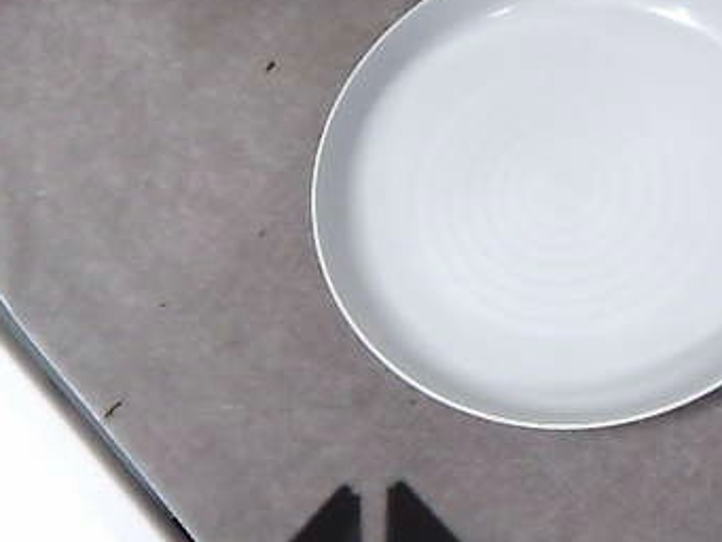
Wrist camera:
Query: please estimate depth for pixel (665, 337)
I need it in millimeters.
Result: 324
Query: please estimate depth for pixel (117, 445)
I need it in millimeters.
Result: 375
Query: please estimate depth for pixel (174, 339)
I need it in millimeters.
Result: 380
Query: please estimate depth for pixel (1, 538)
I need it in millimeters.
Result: 370
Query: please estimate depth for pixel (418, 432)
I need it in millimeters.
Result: 340
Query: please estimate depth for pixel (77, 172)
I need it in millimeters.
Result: 420
